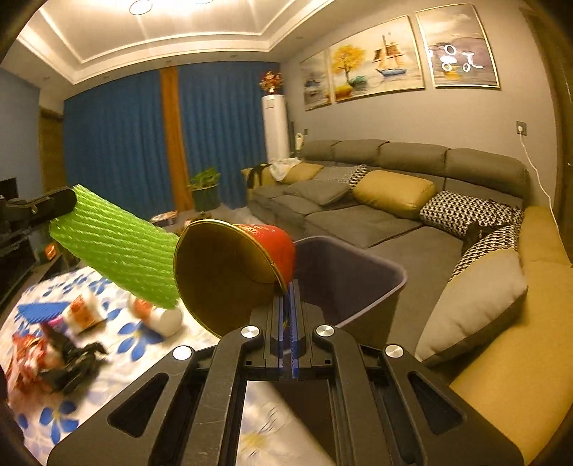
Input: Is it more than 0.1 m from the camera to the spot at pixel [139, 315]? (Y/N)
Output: Y
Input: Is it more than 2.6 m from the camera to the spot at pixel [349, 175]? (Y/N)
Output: N
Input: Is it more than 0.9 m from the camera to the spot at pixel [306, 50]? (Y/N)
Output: Y
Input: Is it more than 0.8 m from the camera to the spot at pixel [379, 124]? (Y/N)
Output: Y
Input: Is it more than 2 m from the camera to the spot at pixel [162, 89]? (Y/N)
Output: Y
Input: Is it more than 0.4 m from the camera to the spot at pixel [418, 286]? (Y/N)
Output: Y
